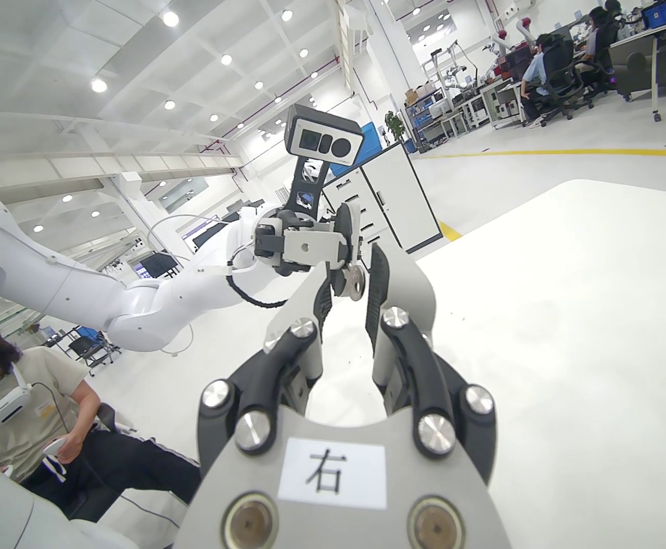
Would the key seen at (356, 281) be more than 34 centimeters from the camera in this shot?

No.

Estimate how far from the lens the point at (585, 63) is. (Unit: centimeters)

About 289.1 centimeters.

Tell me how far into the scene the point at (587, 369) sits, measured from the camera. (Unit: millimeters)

About 201 millimeters.

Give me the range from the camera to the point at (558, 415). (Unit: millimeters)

About 187 millimeters.

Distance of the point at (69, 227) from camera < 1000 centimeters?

Yes.

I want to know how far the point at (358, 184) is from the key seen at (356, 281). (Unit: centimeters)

About 194.2 centimeters.

